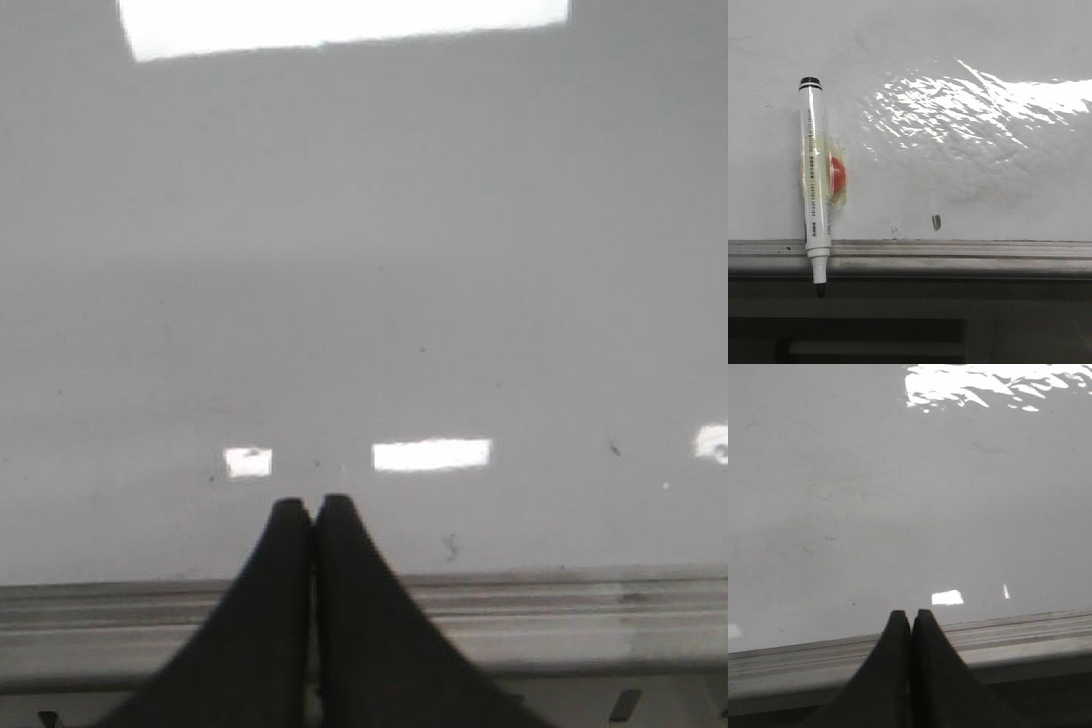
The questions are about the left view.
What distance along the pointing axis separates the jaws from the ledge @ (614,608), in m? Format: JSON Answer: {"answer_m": 0.022}
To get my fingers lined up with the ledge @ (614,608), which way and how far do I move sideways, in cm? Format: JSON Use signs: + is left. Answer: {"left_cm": -5.9}
